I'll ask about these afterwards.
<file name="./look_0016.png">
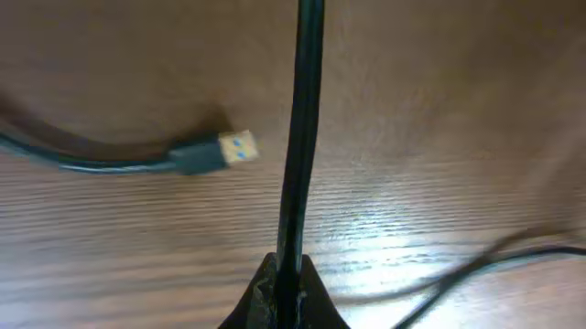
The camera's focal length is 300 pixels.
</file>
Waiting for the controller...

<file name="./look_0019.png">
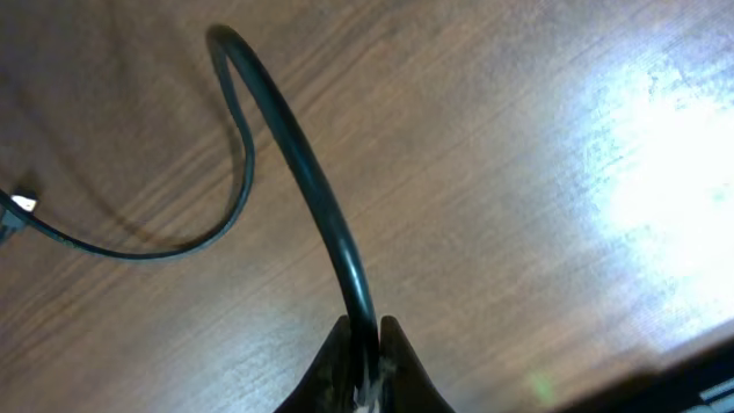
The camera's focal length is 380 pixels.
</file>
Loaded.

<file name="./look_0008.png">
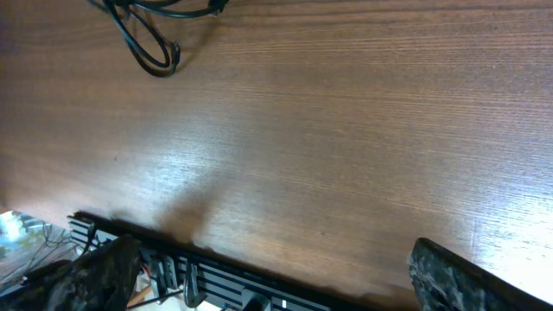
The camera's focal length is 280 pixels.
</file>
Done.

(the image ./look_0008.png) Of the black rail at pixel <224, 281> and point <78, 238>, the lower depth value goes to the black rail at pixel <224, 281>.
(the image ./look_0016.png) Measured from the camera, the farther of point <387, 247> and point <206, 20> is point <387, 247>.
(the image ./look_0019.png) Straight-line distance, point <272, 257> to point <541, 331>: 8 in.
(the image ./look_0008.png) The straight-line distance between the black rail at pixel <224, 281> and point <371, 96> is 13 in.
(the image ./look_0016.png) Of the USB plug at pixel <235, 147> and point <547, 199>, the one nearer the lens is the USB plug at pixel <235, 147>.
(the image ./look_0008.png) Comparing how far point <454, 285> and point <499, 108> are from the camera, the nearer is point <454, 285>.
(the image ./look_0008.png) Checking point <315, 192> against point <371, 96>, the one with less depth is point <371, 96>.
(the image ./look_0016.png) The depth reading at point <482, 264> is 7 in.
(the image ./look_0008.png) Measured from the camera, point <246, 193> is 15 in away.
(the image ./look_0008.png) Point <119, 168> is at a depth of 19 in.
